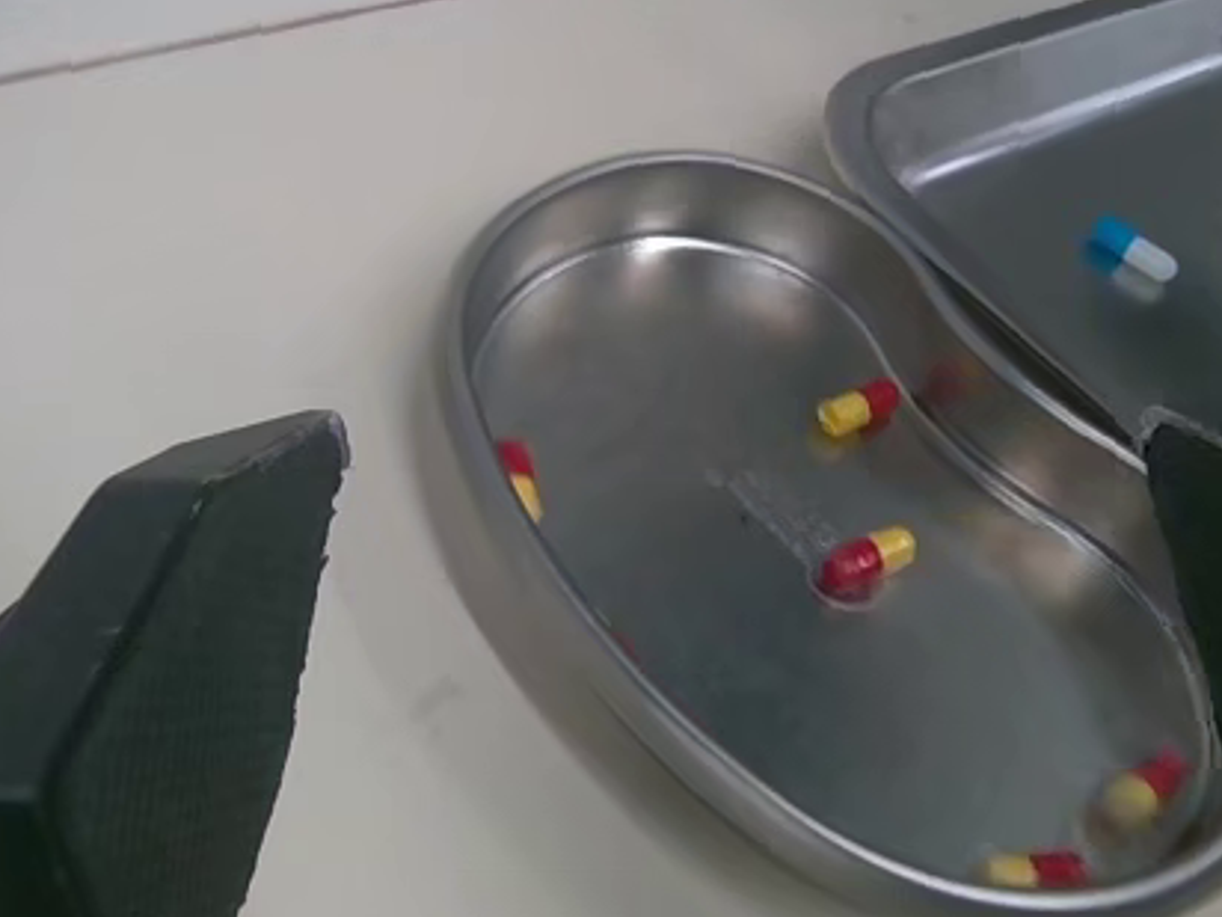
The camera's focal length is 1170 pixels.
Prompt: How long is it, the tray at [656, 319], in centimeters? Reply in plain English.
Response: I'd put the tray at [656, 319] at 16.9 cm.

